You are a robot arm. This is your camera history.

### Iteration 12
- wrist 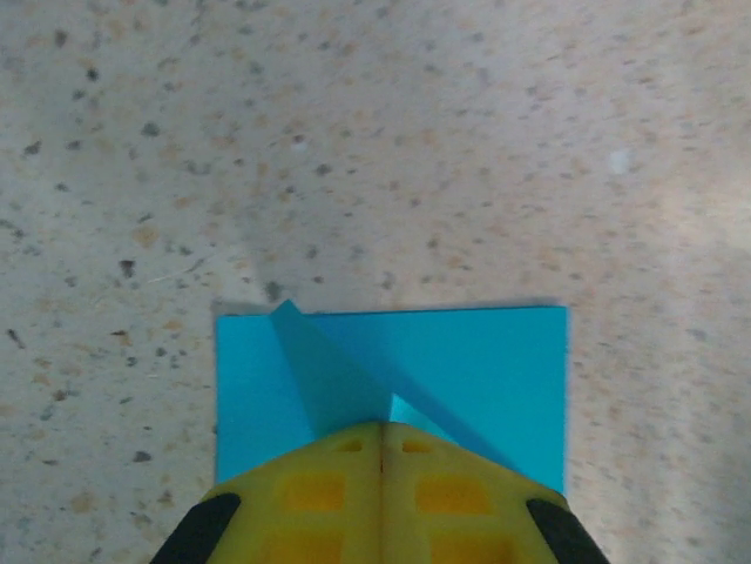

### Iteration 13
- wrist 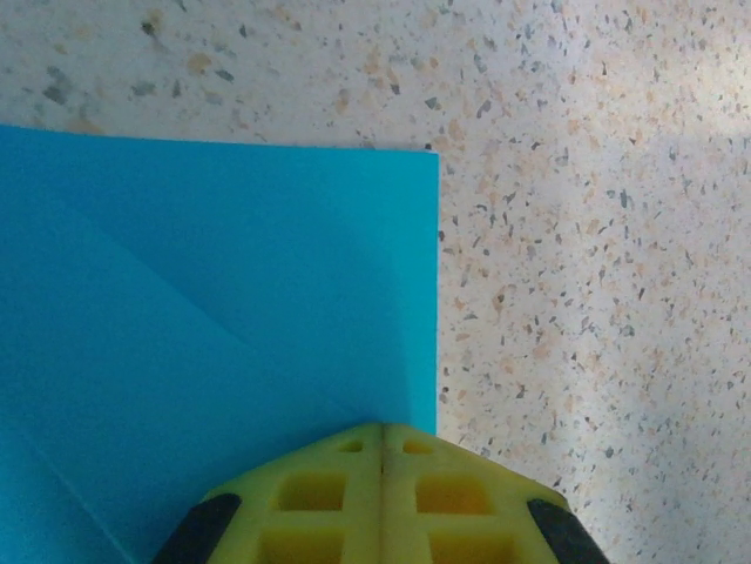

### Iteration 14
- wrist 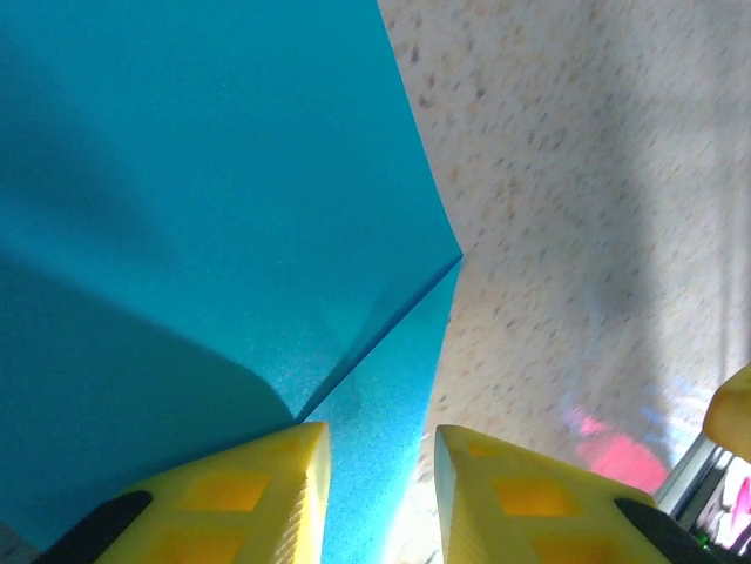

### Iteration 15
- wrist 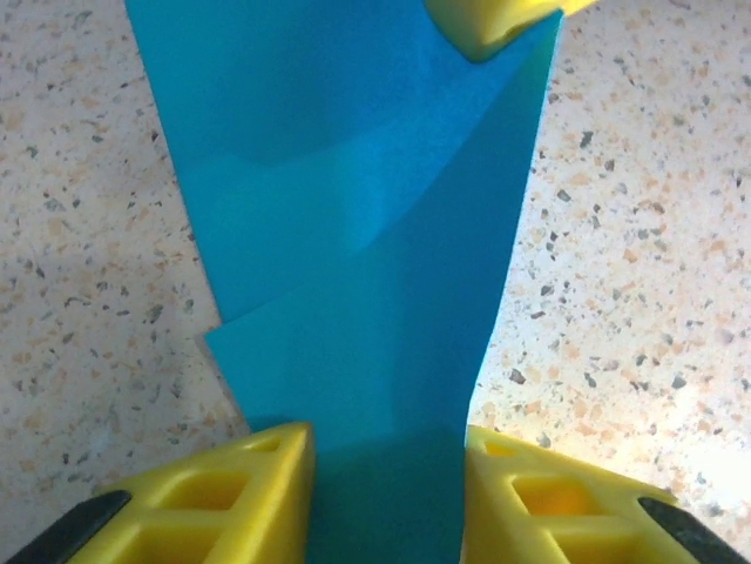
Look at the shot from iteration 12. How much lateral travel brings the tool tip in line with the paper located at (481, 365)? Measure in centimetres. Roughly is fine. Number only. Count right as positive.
3
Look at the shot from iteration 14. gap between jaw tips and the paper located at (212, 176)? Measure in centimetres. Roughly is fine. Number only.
6
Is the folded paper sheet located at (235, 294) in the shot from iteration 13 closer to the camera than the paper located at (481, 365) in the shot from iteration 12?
Yes
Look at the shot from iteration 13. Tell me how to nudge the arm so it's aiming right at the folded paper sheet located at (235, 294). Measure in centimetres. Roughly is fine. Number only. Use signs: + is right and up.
[-2, 4]
